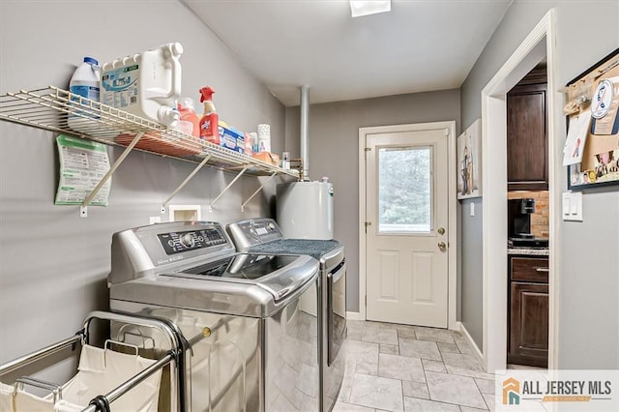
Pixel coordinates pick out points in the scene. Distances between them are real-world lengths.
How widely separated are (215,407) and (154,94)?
1.05 metres

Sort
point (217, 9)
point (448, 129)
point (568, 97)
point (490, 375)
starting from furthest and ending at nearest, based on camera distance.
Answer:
point (448, 129) > point (490, 375) > point (217, 9) > point (568, 97)

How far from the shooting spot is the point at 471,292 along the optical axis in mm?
2621

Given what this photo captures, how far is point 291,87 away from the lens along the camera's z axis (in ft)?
9.70

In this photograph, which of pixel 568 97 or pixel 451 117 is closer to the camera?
pixel 568 97

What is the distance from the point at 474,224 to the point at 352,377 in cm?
158

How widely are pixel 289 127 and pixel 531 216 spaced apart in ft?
8.47

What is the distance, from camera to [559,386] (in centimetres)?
125

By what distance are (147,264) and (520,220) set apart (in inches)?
111

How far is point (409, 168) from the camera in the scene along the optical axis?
10.4 feet

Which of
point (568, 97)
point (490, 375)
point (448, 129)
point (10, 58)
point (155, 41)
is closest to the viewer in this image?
point (10, 58)

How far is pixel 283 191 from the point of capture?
2.70 m

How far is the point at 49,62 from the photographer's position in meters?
1.01

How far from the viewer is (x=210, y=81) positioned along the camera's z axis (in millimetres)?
1952

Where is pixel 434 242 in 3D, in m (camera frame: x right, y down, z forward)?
(1.30, 0.38, 3.06)

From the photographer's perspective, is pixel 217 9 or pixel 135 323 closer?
pixel 135 323

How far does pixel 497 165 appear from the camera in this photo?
213cm

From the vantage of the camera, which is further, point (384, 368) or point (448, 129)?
point (448, 129)

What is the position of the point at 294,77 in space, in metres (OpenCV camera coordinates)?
(-0.14, -1.19, 2.74)

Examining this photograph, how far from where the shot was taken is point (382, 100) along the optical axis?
322 centimetres

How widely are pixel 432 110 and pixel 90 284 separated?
316 centimetres

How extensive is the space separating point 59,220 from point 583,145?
1.88m

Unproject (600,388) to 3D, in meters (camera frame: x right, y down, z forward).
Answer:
(0.99, 0.62, 1.01)
